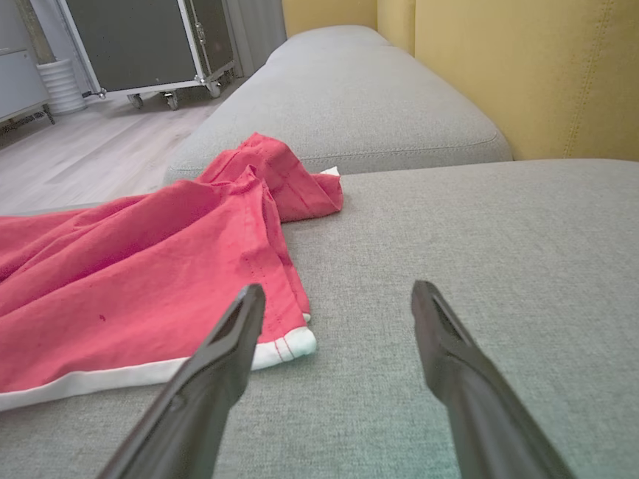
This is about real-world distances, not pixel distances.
the spot at (105,57) / the spot at (323,39) distance	1.49 m.
the spot at (198,197) observed depth	0.24 m.
farther target (the spot at (323,39), the spot at (8,79))	The spot at (8,79).
the spot at (311,295) to the spot at (85,324) dist	0.11 m.
the spot at (277,13) camera range	3.18 m.
viewer distance to the spot at (311,295)	0.20 m.
the spot at (198,197) to the spot at (8,79) straight line	2.87 m.
